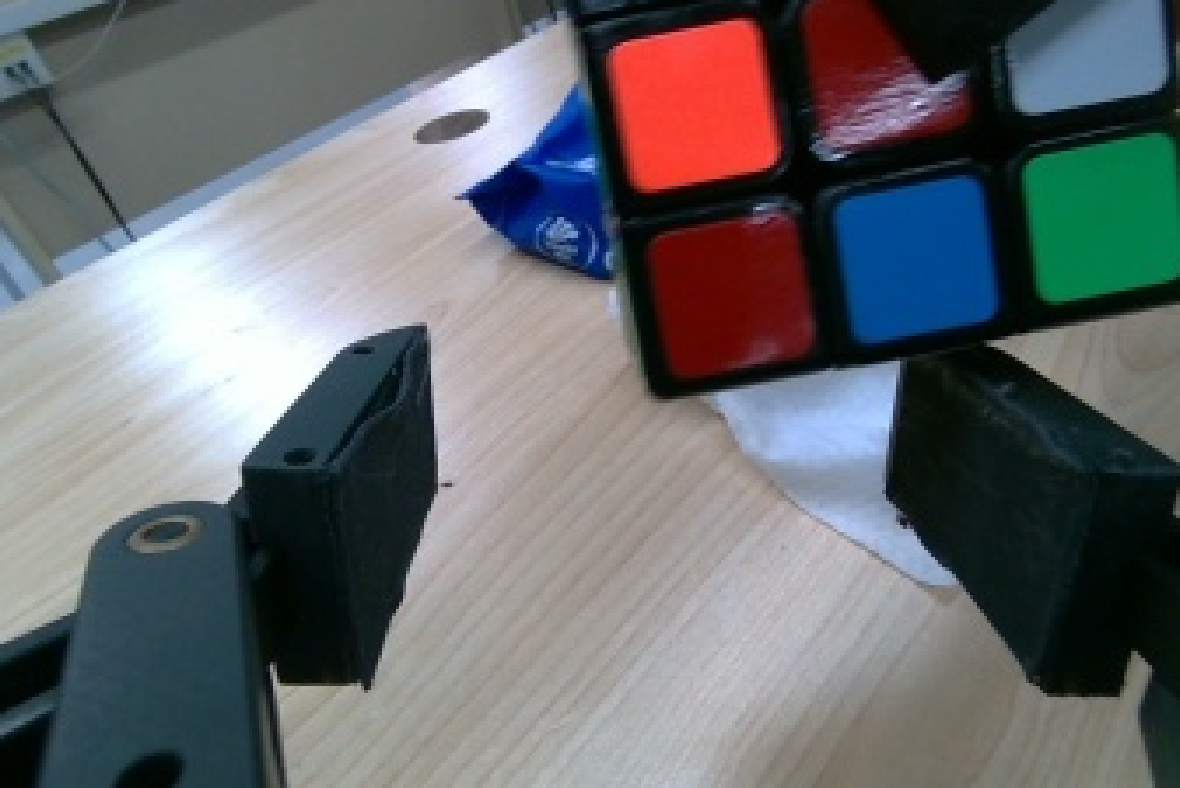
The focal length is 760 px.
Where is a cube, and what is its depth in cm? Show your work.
Position in the image: (901, 176)
Edge pixels: (601, 174), (1176, 115)
Span in the image = sqrt((1176 - 601)^2 + (174 - 115)^2) = 578 px
Actual span ≈ 5.9 cm
Distance from the camera = focal length * actual span / span in the image = 760 * 5.9 / 578 = 7.8 cm
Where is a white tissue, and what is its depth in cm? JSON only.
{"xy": [828, 457], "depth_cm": 20.5}
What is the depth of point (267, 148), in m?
1.522
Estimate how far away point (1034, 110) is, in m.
0.077
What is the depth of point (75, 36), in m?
1.258
